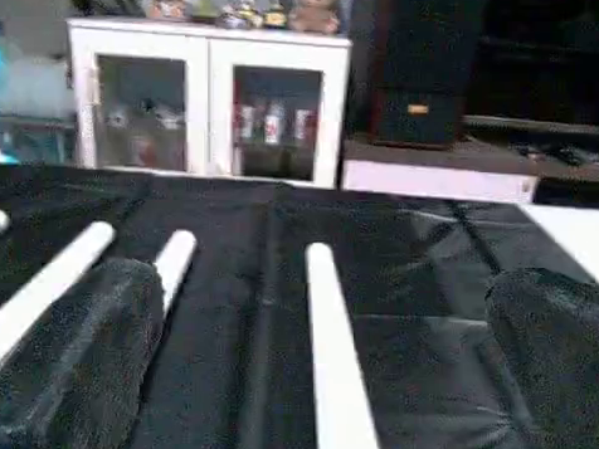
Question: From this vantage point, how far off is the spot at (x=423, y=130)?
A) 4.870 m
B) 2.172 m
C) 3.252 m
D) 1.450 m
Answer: D

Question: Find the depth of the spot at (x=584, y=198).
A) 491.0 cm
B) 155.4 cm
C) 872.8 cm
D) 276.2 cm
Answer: B

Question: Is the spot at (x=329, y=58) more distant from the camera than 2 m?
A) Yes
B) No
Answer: B

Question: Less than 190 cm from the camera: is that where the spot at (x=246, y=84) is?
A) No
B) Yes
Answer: B

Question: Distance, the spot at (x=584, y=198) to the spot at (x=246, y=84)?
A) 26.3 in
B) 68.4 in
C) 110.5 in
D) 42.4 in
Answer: D

